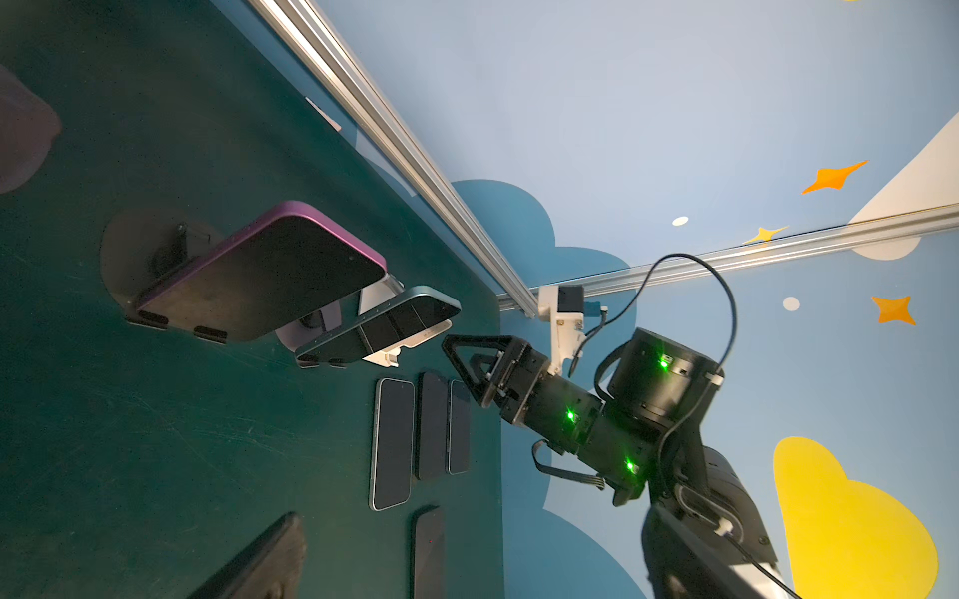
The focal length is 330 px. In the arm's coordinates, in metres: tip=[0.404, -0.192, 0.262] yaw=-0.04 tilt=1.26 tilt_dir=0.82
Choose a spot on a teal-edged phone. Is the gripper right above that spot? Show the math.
Teal-edged phone: at (383, 321)
Spot straight below the gripper: (86, 497)
Gap right in the picture ≈ 0.103 m
Gap up in the picture ≈ 0.116 m
Picture right, in the arm's axes = (cos(yaw), sin(yaw)) = (cos(-0.04), sin(-0.04)) = (0.999, -0.040)
Picture up, in the arm's axes = (-sin(yaw), cos(yaw)) = (0.040, 0.999)
Move = gap right × picture right + gap up × picture up = 0.103 × (0.999, -0.040) + 0.116 × (0.040, 0.999) = (0.108, 0.112) m
Goal = tip + move = (0.404, -0.192) + (0.108, 0.112) = (0.512, -0.080) m
Length of the move = √(0.108² + 0.112²) = 0.156 m
Lined up (within 0.02 m)? 0.156 ≥ 0.02, so no
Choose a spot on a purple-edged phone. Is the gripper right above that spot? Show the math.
Purple-edged phone: at (270, 269)
Spot straight below the gripper: (86, 497)
Gap right in the picture ≈ 0.004 m
Gap up in the picture ≈ 0.109 m
Picture right, in the arm's axes = (cos(yaw), sin(yaw)) = (cos(-0.04), sin(-0.04)) = (0.999, -0.040)
Picture up, in the arm's axes = (-sin(yaw), cos(yaw)) = (0.040, 0.999)
Move = gap right × picture right + gap up × picture up = 0.004 × (0.999, -0.040) + 0.109 × (0.040, 0.999) = (0.008, 0.109) m
Goal = tip + move = (0.404, -0.192) + (0.008, 0.109) = (0.412, -0.083) m
Length of the move = √(0.008² + 0.109²) = 0.109 m
Lined up (within 0.02 m)? 0.109 ≥ 0.02, so no
